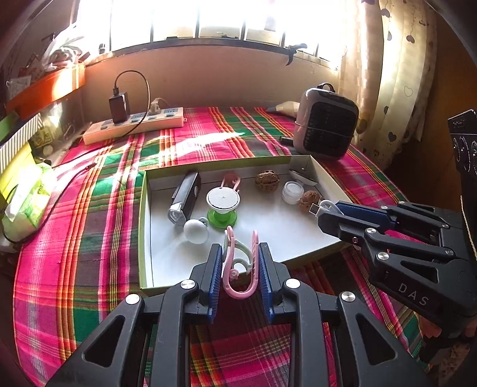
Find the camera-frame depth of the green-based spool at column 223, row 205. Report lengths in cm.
17.9 centimeters
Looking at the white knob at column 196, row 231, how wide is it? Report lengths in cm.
2.3 centimeters
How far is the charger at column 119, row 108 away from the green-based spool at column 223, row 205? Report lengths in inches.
13.9 inches
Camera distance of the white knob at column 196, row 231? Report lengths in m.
0.169 meters
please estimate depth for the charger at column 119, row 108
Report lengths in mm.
307 millimeters
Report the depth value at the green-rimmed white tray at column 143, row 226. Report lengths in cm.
15.8 centimeters
